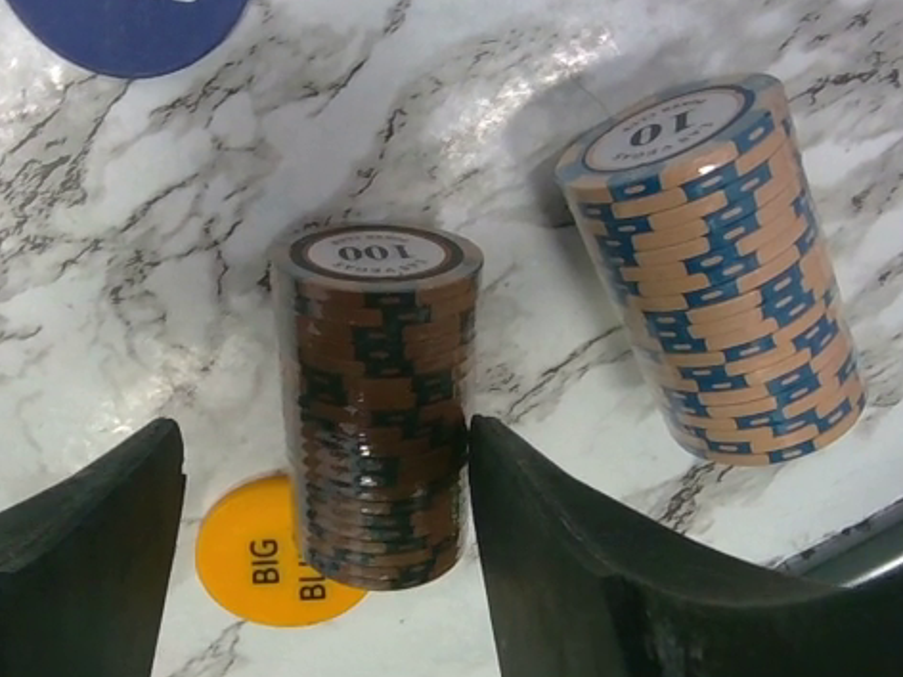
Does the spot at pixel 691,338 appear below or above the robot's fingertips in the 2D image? Above.
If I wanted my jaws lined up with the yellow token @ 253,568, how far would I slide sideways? 21 mm left.
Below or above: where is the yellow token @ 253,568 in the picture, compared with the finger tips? Below.
